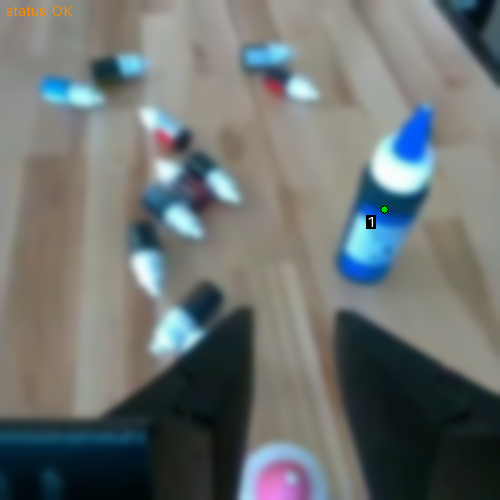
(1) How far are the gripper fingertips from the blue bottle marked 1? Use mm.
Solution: ~134 millimeters.
